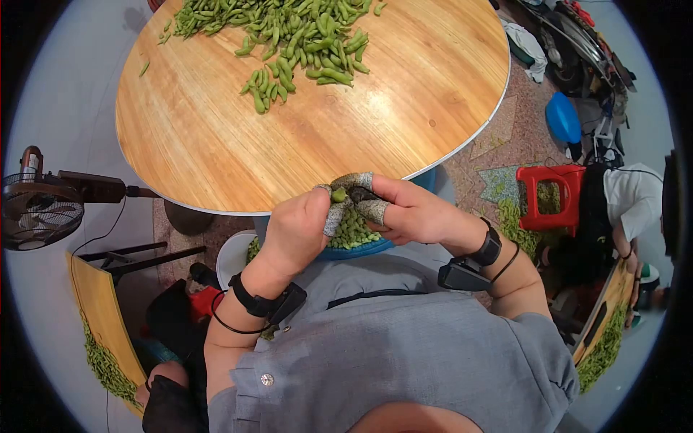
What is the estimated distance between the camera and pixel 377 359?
172 millimetres

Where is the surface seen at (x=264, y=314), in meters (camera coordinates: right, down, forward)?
(-0.106, 0.145, 0.260)

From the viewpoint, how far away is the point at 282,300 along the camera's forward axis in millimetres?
284

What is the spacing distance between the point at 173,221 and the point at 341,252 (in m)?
1.211

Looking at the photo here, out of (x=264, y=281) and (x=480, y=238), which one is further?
(x=264, y=281)

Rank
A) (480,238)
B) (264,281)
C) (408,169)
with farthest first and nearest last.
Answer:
(408,169) > (264,281) > (480,238)

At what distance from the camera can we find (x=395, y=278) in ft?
1.037

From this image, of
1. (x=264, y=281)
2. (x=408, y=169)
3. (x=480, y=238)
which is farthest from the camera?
(x=408, y=169)

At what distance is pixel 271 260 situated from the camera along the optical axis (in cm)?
24.2

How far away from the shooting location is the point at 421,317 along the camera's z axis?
0.182 metres

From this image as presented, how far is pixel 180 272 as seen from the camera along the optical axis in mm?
1086

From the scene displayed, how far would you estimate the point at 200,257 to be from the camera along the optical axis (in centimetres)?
107.9

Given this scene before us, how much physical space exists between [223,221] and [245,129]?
933mm

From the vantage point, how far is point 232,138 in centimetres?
31.3

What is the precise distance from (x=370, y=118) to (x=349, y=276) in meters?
0.242

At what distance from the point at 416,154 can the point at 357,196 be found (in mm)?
131

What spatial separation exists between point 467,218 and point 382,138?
0.554 ft

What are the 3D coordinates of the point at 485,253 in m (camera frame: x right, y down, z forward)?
(0.170, 0.056, 0.221)

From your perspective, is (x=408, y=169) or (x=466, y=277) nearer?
(x=466, y=277)

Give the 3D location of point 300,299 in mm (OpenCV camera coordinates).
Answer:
(-63, 136, 303)

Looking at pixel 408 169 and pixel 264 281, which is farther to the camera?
pixel 408 169

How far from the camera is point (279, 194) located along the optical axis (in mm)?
315

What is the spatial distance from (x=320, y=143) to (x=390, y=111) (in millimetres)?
120
